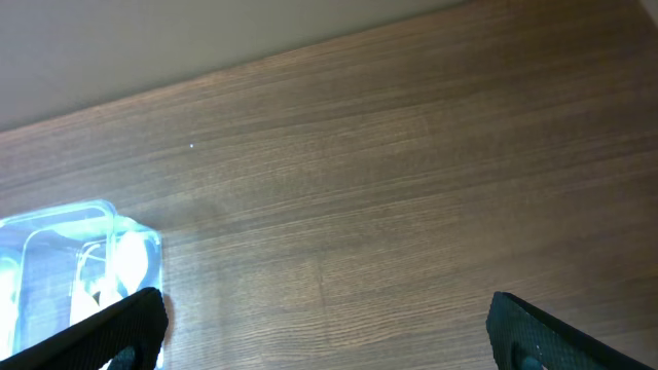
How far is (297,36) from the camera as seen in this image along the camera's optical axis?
0.457 meters

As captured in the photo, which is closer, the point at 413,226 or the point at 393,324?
the point at 393,324

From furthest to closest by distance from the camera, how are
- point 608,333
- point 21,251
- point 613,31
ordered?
point 613,31, point 21,251, point 608,333

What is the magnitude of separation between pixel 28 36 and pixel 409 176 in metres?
0.452

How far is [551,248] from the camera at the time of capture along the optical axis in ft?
1.158

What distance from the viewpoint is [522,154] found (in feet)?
1.270

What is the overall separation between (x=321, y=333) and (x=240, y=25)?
0.377m

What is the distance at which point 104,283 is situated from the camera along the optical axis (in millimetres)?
390

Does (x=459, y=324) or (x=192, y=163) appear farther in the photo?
(x=192, y=163)

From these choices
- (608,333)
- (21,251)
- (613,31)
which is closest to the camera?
(608,333)

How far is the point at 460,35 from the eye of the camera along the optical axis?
1.465 feet

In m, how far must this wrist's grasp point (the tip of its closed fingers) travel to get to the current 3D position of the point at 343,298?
0.282

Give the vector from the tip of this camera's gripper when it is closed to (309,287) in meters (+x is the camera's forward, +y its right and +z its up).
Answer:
(0.274, -0.018, -0.080)

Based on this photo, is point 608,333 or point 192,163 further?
point 192,163

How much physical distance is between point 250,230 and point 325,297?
11.7 cm

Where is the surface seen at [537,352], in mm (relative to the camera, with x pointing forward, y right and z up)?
(74, 47, -38)

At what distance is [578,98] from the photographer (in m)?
0.401

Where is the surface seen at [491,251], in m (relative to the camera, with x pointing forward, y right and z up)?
(0.359, 0.179, -0.073)

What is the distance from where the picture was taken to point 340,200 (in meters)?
0.395

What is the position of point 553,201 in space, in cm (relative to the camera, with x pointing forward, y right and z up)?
(36.7, 25.3, -2.0)

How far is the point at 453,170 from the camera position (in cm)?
39.1

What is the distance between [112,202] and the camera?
42.6 cm

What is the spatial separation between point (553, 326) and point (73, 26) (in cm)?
48.2

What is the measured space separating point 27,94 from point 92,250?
0.757 feet

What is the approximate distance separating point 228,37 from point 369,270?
0.340m

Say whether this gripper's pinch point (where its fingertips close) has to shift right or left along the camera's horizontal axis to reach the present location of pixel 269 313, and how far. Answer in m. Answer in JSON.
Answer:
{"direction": "left", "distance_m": 0.061}

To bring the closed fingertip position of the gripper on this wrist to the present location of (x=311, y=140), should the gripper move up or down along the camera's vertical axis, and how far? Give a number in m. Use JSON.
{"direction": "up", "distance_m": 0.090}
